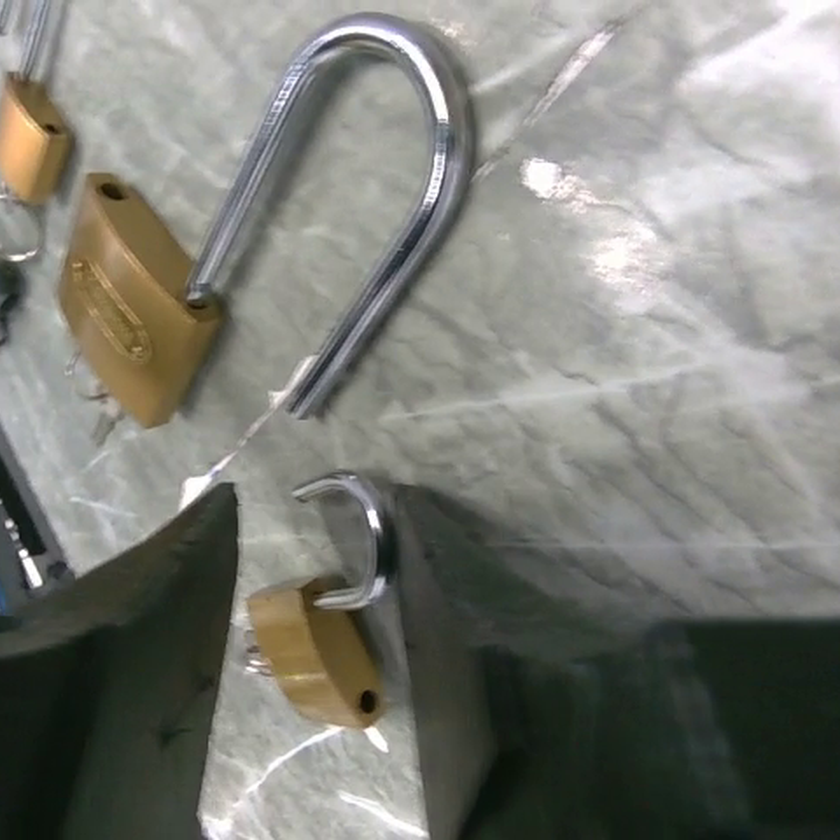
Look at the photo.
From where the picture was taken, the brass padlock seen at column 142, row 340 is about 0.180 m away.
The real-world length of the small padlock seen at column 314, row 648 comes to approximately 0.037 m.
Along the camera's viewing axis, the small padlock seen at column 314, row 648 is 0.162 m out.
